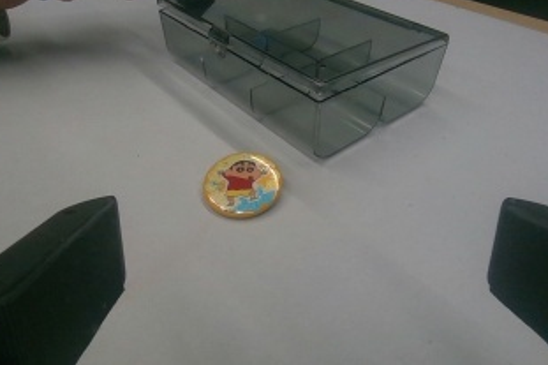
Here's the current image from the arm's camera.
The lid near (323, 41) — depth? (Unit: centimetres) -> About 34.1 cm.
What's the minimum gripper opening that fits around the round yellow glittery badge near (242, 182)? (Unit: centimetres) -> Around 4.2 cm across.
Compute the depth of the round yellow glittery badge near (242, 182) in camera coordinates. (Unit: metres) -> Its depth is about 0.208 m.
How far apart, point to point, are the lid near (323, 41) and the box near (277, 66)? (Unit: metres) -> Roughly 0.143 m in a straight line.
